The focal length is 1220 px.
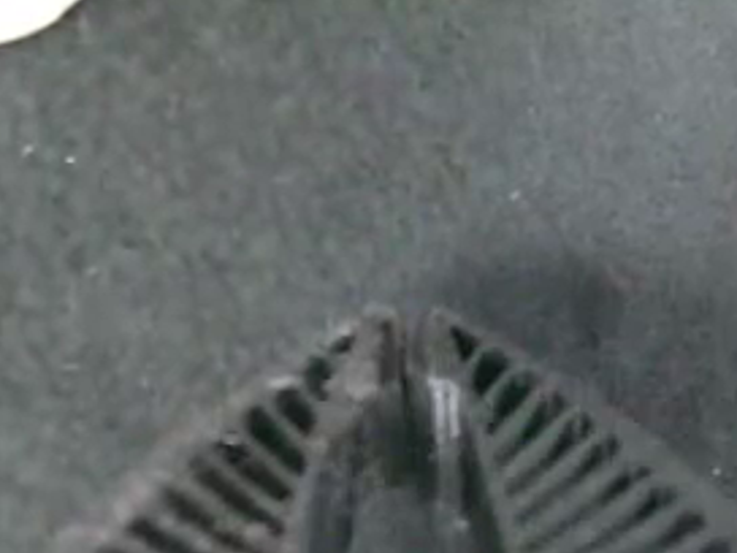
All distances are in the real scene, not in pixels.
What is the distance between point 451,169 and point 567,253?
18 millimetres

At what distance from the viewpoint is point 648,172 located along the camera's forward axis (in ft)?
0.49

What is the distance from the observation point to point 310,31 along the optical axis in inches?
5.72

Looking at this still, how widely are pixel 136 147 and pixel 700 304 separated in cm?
7.0

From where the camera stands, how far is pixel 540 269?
0.15 metres

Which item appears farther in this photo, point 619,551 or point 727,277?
point 727,277

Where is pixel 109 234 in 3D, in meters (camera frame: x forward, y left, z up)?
(0.142, 0.029, 0.005)

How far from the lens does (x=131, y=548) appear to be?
99 mm

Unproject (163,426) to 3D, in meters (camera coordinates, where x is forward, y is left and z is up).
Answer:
(0.142, 0.022, -0.017)

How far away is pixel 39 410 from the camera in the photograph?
14.1 cm

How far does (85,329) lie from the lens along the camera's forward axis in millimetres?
142

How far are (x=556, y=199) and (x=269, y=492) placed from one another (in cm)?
5.6

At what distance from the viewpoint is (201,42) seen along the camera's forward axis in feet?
0.47

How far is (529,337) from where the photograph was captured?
5.76 inches

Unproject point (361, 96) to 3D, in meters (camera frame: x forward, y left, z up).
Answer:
(0.145, 0.001, 0.021)

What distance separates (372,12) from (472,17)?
1.2cm

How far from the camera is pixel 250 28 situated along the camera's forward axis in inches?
5.69

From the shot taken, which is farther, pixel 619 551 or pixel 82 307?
pixel 82 307

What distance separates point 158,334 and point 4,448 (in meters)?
0.02

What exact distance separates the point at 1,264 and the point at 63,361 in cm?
1.3
